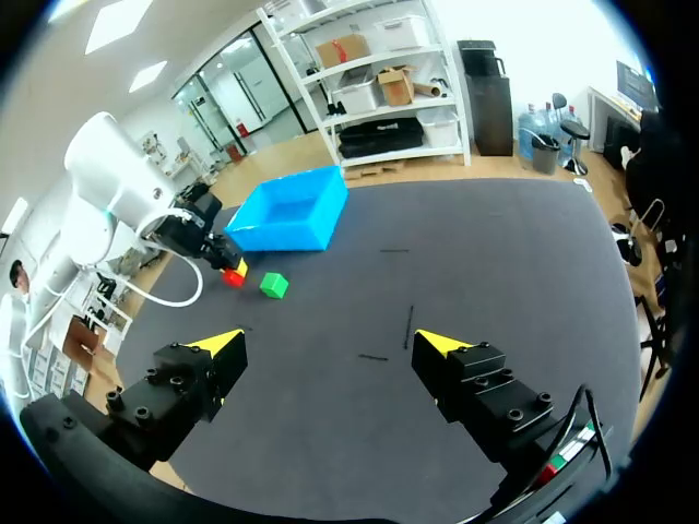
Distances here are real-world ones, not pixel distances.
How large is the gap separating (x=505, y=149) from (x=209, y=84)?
4.485 meters

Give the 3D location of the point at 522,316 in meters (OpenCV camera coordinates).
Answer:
(0.220, 0.073, 0.202)

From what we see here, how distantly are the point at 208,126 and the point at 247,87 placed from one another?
1.101 m

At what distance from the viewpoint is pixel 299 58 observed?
2.242 meters

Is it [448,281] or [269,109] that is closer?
[448,281]

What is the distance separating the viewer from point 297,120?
3.246m

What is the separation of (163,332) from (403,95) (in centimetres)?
174.4

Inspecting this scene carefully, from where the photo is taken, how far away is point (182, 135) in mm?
3210

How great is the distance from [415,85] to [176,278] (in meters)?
1.891

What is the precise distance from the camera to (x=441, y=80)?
128.5 cm

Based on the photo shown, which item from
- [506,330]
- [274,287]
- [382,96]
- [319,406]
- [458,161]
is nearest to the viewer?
[506,330]

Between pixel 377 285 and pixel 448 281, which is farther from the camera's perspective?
pixel 377 285

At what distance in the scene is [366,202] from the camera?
45.1 centimetres

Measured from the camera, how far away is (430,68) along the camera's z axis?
4.240 ft

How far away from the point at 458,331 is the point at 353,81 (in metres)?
1.810

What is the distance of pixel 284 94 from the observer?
2.893 m

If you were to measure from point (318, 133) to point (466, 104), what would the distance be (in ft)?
7.550

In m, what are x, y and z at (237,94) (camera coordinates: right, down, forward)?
(-1.721, -2.771, 3.006)

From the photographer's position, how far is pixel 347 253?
38.1cm

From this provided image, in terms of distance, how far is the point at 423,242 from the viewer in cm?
33.5

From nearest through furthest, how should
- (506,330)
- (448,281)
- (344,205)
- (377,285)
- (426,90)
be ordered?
(506,330), (448,281), (377,285), (344,205), (426,90)

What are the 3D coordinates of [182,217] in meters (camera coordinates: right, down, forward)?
(-0.222, -0.053, 0.276)
